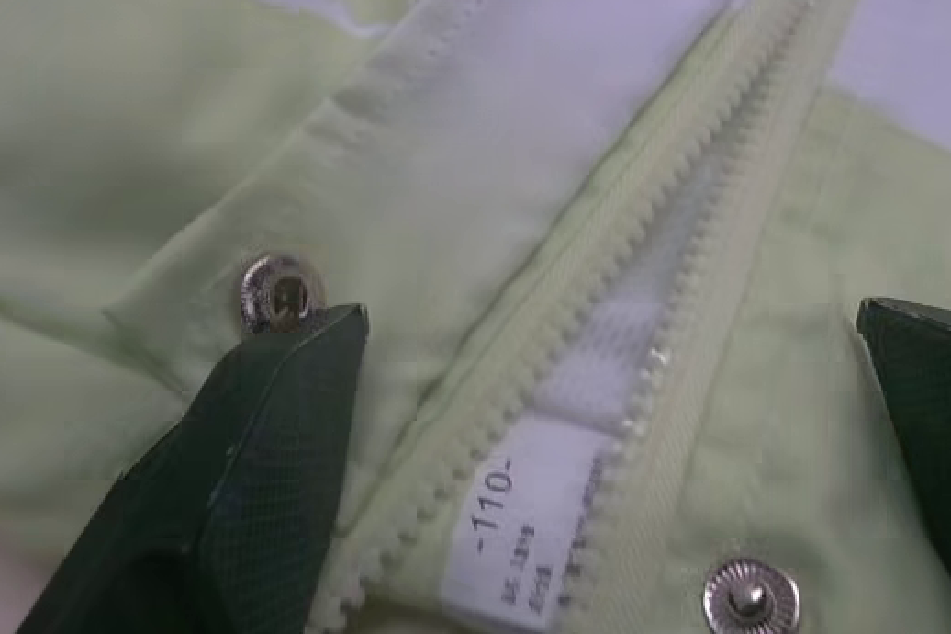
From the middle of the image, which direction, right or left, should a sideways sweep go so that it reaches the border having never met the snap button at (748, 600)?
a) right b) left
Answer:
b
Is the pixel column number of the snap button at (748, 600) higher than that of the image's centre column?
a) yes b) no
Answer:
a
